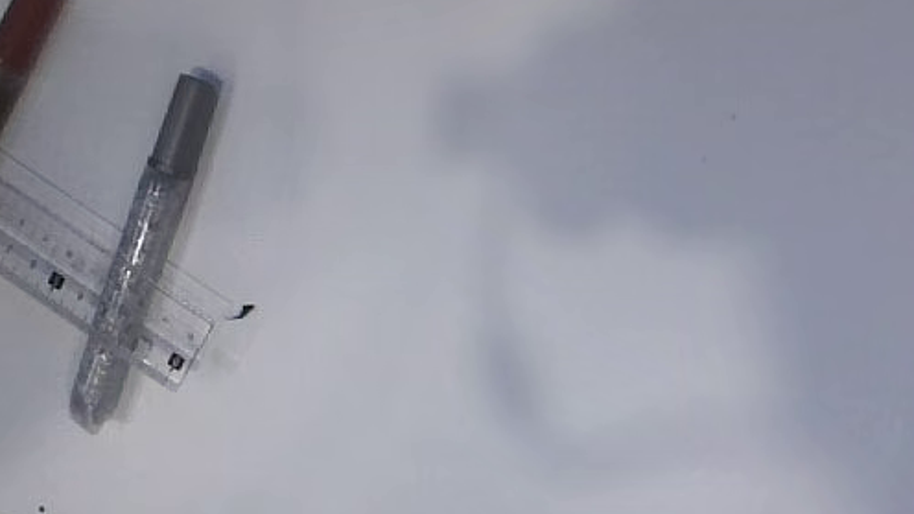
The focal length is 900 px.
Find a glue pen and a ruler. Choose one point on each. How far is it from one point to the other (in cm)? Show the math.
Glue pen: pixel (155, 214), depth ≈ 30.6 cm
Ruler: pixel (32, 233), depth ≈ 31.9 cm
Offset in the image plane ≈ 4.9 cm
Depth offset = 31.9 − 30.6 = 1.3 cm
Distance = √(offset in the image plane² + depth offset²) = √(4.9² + 1.3²) = 5.1 cm
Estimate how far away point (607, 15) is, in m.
0.287
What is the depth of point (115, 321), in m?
0.313
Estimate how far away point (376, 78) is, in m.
0.299
